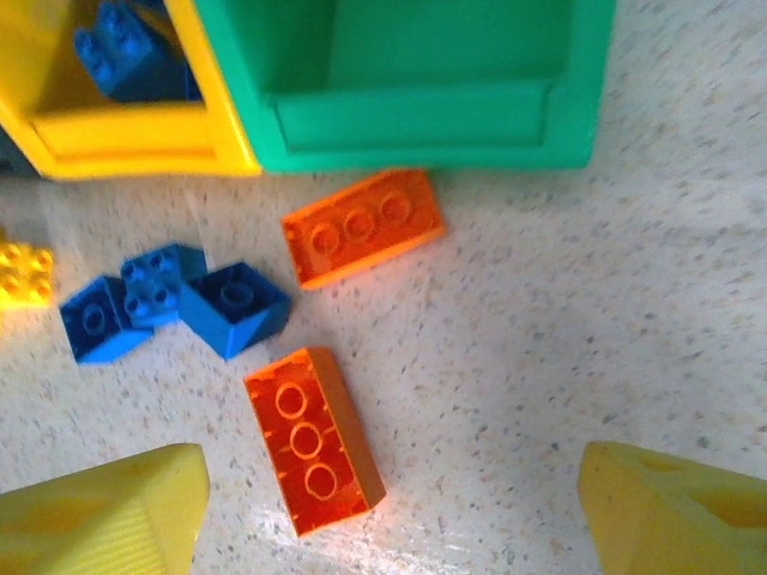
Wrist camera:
The yellow bin at <76, 134> is the goal: which vertical direction on screen gets the blue brick at <233, 306> there?
[A] up [B] down
-> A
Should the robot move its gripper left or right to get away from the yellow bin at <76, 134>?
[A] left [B] right
-> B
To bring the yellow bin at <76, 134> to the orange brick at <328, 478>, should the robot move it toward the left or the right side of the image?
[A] left [B] right
-> B
Which direction, right or left, gets the green bin at <440, 50> over to the blue brick at <233, 306>?
[A] right [B] left
-> B
The orange brick at <328, 478> won't move. To reach it, does the yellow bin at <76, 134> go up or down in the image?
[A] up [B] down
-> B
